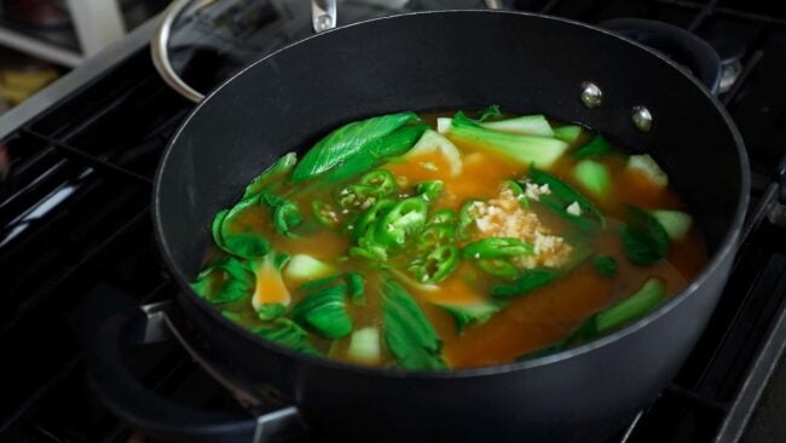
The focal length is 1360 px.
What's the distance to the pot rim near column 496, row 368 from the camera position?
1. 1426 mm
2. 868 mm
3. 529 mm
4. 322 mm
3. 529 mm
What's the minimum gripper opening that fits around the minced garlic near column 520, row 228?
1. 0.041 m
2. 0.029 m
1. 0.041 m
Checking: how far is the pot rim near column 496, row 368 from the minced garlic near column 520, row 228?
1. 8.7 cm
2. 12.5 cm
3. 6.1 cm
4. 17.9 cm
4. 17.9 cm
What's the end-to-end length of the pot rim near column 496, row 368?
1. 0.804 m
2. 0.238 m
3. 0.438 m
2. 0.238 m
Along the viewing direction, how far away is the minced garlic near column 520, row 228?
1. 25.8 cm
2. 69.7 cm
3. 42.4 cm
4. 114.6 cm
2. 69.7 cm
